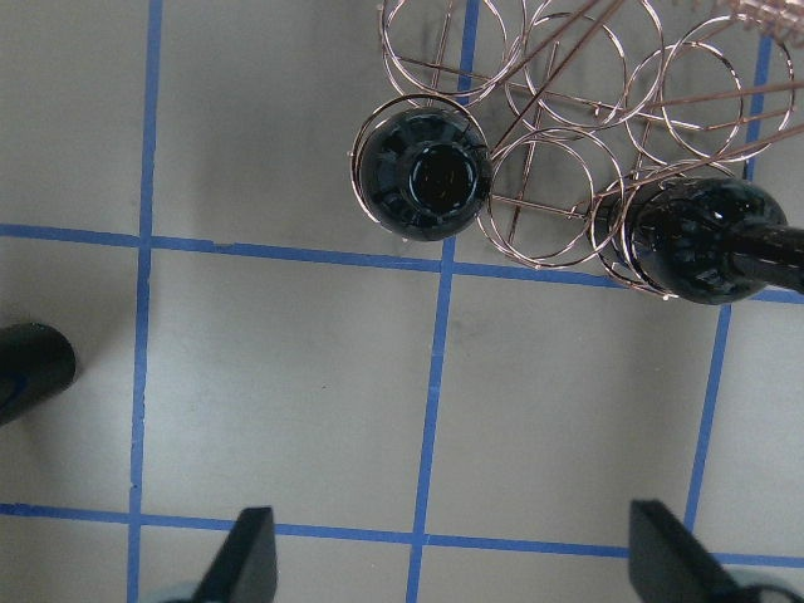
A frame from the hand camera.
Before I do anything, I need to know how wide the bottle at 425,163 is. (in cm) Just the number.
7
